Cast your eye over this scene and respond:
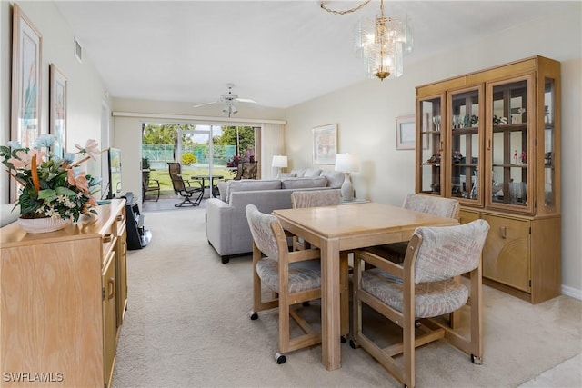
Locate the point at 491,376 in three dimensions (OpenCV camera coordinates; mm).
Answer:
(1067, 973, 1747)

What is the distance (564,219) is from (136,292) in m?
3.78

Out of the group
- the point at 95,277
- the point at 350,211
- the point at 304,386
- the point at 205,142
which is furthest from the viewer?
the point at 205,142

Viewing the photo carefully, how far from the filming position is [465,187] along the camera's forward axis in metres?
3.27

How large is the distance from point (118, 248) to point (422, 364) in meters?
1.94

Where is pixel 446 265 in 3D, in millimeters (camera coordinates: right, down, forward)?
(767, 353, 1613)

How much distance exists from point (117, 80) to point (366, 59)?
4564 mm

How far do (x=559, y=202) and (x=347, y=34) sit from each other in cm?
252

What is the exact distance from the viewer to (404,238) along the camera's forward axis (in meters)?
1.97

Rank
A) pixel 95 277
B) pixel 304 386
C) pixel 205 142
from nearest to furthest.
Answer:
1. pixel 95 277
2. pixel 304 386
3. pixel 205 142

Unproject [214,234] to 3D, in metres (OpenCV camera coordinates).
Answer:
(-0.93, 0.49, 3.96)

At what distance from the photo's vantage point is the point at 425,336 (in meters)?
1.98

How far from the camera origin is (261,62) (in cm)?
434

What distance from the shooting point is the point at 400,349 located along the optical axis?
6.15 ft

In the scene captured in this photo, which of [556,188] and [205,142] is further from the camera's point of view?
[205,142]

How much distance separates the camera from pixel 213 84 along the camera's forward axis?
18.6ft

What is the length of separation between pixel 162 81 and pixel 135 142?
6.96 ft

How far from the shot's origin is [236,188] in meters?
3.94

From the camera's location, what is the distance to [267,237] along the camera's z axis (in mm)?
1916

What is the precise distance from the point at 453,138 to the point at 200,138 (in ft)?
19.9

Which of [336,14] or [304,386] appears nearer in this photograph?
[304,386]

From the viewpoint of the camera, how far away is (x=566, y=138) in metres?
2.79

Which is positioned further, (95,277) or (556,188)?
(556,188)
